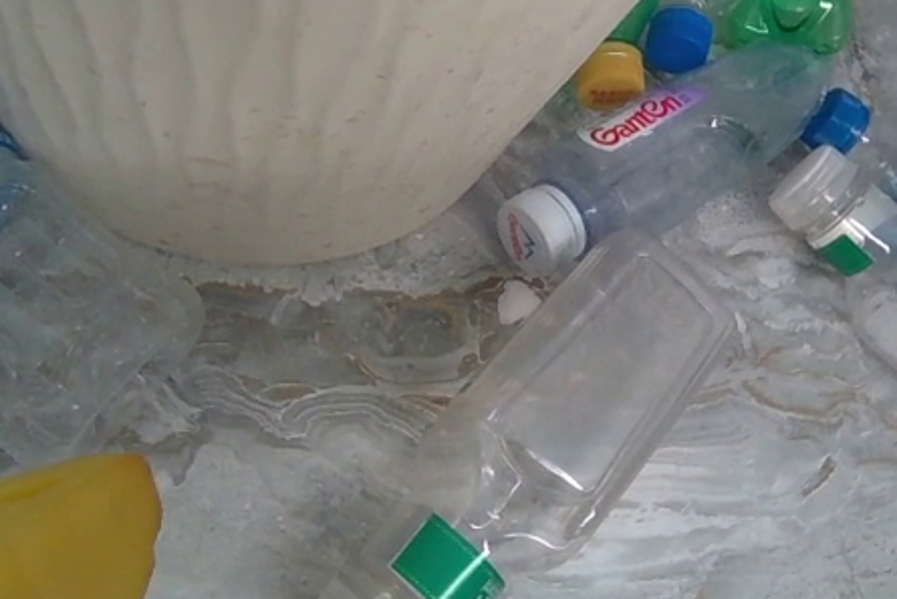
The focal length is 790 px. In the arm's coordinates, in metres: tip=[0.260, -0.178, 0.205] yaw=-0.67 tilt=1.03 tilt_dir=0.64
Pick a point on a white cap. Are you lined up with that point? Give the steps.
White cap: pixel (539, 222)
Going straight down, the gripper lands at: (321, 588)
Offset right in the image ≈ 0.057 m
Offset up in the image ≈ 0.119 m
Image right, in the arm's axes = (cos(yaw), sin(yaw)) = (cos(-0.67), sin(-0.67)) = (0.784, -0.621)
Image up, in the arm's axes = (-sin(yaw), cos(yaw)) = (0.621, 0.784)
Move = offset right × image right + offset up × image up = 0.057 × (0.784, -0.621) + 0.119 × (0.621, 0.784) = (0.119, 0.058) m
Target = tip + move = (0.260, -0.178) + (0.119, 0.058) = (0.379, -0.120) m
Length of the move = √(0.119² + 0.058²) = 0.132 m
Lined up (within 0.02 m)? 0.132 ≥ 0.02, so no
